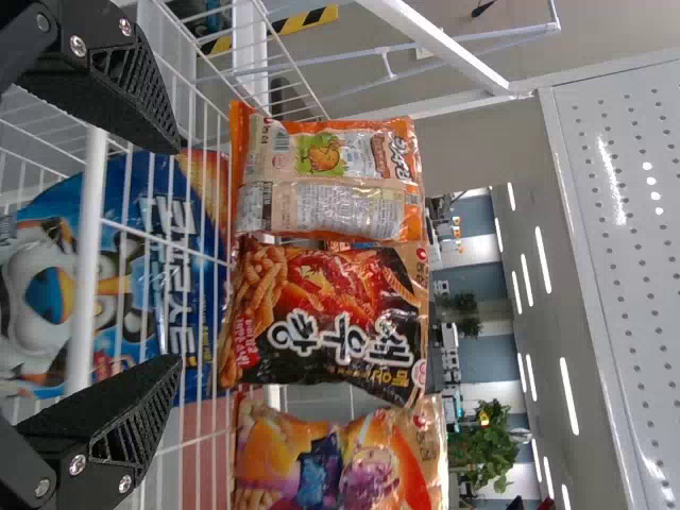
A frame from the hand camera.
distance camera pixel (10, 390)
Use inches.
About 16.8 inches from the camera.
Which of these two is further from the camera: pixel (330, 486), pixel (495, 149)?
I'd go with pixel (495, 149).
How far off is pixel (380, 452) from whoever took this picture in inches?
Depth: 14.4 inches.
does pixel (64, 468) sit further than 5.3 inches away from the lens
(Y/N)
N.
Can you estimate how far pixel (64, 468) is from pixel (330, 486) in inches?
Roughly 11.9 inches in a straight line.
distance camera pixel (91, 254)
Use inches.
It's about 10.5 inches away.
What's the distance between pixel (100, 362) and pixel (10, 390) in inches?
It's about 4.6 inches.
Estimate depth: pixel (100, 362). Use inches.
Somewhere near 15.8 inches.
